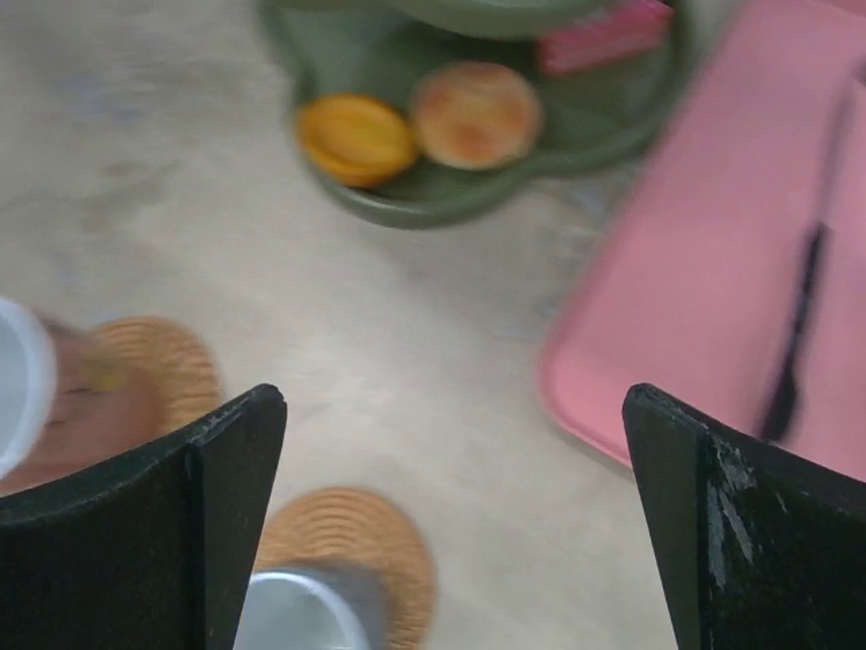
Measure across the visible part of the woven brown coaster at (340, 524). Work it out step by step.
Physical size ≈ 9.3 cm
Edge pixels: (280, 510), (435, 602)
Size in pixels = √((435 − 280)² + (602 − 510)²) = 180 px
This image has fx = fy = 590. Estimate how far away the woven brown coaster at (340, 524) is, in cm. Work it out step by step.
Distance from the camera = focal length × physical size ÷ size in pixels = 590 × 9.3 ÷ 180 = 30.5 cm
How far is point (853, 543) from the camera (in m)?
0.06
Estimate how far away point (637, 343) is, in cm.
31.4
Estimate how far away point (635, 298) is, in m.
0.32
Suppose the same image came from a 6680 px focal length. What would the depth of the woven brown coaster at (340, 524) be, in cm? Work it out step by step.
Distance from the camera = focal length × physical size ÷ size in pixels = 6680 × 9.3 ÷ 180 = 345.1 cm
